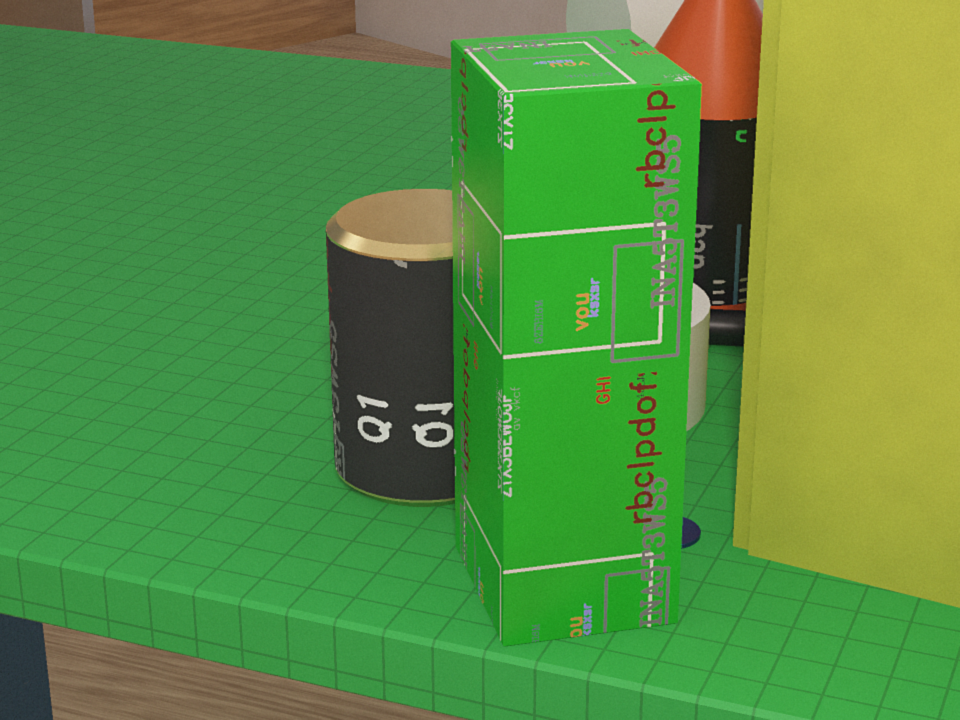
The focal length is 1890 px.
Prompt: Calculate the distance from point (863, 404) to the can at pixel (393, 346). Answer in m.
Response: around 0.176 m

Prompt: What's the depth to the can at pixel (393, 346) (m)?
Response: around 0.715 m

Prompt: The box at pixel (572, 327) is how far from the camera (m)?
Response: around 0.608 m

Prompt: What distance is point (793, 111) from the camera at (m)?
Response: around 0.638 m

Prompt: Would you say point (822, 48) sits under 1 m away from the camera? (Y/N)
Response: Y

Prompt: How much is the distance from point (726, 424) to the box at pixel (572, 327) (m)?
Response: around 0.223 m

